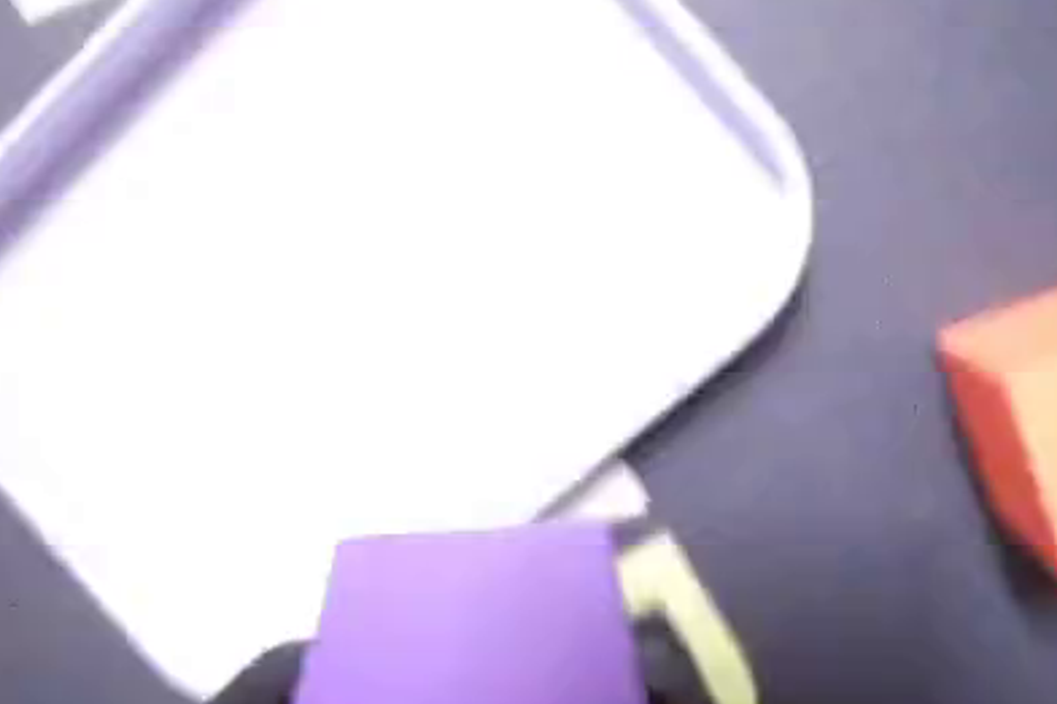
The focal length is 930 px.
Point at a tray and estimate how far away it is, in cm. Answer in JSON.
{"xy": [36, 219], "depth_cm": 14.2}
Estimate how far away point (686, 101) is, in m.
0.127
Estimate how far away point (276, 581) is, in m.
0.140
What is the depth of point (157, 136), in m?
0.139
